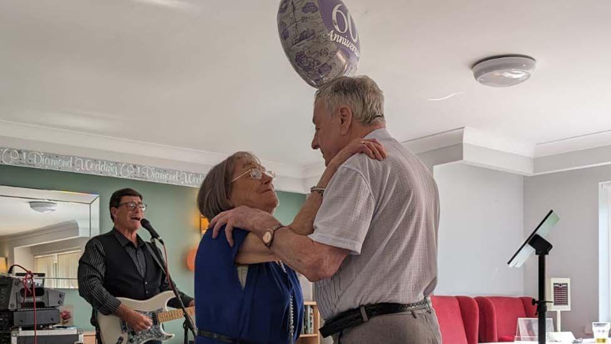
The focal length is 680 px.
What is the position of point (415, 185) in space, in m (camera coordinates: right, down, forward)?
(0.27, 0.03, 1.67)

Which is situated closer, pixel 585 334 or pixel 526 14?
pixel 526 14

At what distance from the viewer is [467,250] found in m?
7.03

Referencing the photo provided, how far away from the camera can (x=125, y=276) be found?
4.16m

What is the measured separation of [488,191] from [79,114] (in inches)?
168

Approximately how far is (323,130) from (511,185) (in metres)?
6.22

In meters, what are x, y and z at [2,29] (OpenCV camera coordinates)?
(-1.77, -0.83, 3.97)

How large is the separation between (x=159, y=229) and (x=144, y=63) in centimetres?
307

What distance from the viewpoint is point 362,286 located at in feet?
5.24

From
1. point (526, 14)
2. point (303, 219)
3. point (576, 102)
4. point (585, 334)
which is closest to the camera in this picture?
point (303, 219)

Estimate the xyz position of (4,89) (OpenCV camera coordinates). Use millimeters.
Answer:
(-2302, -631, 5180)

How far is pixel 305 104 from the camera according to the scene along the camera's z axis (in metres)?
5.50

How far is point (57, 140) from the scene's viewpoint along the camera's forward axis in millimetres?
6500

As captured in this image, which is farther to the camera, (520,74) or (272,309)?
(520,74)

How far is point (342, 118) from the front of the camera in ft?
5.77

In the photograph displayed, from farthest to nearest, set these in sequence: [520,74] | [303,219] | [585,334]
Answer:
[585,334]
[520,74]
[303,219]

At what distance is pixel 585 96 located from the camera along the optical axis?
17.4 feet

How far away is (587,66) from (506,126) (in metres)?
1.72

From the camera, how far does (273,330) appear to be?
1916 mm

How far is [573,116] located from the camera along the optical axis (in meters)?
5.87

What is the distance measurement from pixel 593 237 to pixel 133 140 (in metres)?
4.76

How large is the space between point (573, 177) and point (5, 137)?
5.66 m

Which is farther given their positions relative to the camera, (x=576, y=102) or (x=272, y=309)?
(x=576, y=102)
